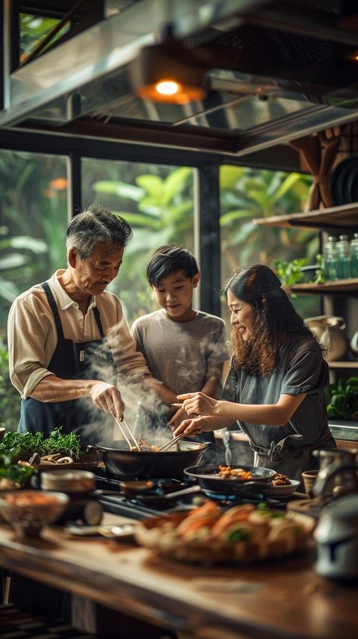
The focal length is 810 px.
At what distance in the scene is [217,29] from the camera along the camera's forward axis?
1.97 metres

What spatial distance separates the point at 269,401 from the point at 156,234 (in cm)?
579

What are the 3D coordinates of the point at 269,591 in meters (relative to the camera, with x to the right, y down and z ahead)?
(0.17, 0.52, 1.56)

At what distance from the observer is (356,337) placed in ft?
15.5

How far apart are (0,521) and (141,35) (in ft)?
4.44

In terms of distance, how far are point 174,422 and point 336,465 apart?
1.23 m

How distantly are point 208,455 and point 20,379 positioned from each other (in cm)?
147

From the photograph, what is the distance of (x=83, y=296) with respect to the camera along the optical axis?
350cm

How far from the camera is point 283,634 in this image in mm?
1326

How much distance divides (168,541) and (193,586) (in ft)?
0.53

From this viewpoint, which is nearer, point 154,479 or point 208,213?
point 154,479

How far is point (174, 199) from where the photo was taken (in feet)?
30.1

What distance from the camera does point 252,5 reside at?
5.78ft

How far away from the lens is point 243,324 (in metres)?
3.33

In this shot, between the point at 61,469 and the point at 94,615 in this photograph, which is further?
the point at 61,469

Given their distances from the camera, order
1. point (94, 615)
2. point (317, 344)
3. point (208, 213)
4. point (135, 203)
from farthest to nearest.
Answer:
point (135, 203) > point (208, 213) > point (317, 344) > point (94, 615)

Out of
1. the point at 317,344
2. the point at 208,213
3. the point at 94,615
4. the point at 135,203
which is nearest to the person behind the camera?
the point at 94,615

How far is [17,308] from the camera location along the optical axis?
3326 mm

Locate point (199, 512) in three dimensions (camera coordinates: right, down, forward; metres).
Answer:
(0.05, 0.46, 1.93)

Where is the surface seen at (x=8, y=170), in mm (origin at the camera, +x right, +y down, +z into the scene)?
(-1807, -1578, 8633)

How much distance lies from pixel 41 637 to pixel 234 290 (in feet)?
5.33

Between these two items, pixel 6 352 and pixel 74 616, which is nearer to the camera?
pixel 74 616

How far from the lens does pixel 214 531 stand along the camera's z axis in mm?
1775
